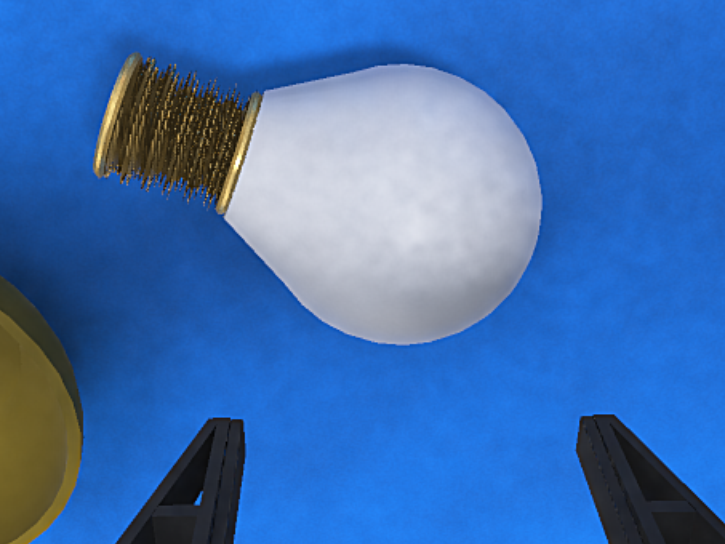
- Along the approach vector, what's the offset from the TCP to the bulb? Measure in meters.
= 0.041
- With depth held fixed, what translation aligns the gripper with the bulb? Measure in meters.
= left by 0.008 and up by 0.019
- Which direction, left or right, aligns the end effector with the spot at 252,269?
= left
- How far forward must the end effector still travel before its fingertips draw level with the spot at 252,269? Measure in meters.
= 0.091
